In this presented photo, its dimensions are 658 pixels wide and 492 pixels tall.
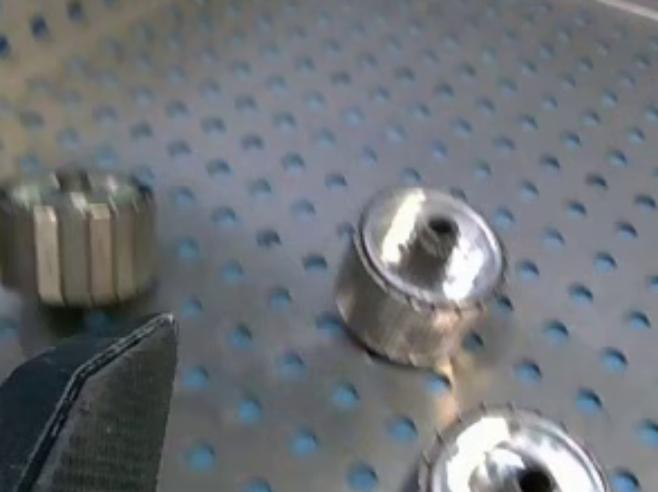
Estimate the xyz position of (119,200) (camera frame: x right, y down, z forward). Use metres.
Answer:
(-0.046, -0.010, 0.195)

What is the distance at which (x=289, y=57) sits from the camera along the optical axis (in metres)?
0.292

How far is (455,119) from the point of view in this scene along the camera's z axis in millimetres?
269

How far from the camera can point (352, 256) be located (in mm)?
194

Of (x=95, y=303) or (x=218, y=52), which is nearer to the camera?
(x=95, y=303)

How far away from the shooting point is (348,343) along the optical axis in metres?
0.203

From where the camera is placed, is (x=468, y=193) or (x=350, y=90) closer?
(x=468, y=193)

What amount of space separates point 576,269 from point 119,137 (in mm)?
133

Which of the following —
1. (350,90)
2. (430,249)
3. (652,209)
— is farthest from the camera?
(350,90)

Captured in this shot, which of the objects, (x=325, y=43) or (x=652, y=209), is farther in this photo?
(x=325, y=43)

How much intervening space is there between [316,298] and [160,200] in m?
0.055

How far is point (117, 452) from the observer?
0.080 metres

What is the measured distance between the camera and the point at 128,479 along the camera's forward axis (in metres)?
0.082

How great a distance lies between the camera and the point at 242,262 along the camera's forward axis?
221 mm

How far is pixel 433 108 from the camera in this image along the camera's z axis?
10.72 inches

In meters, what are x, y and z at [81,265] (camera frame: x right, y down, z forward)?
(-0.054, 0.004, 0.194)

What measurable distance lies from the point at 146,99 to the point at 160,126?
1.8 cm

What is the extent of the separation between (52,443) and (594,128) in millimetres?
228

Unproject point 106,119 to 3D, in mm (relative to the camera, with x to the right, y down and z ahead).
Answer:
(-66, -38, 266)

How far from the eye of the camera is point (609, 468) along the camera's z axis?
0.587ft

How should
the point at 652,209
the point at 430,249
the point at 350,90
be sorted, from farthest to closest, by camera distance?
the point at 350,90 > the point at 652,209 > the point at 430,249

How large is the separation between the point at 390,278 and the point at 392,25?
0.490 feet

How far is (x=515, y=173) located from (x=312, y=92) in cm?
7.0
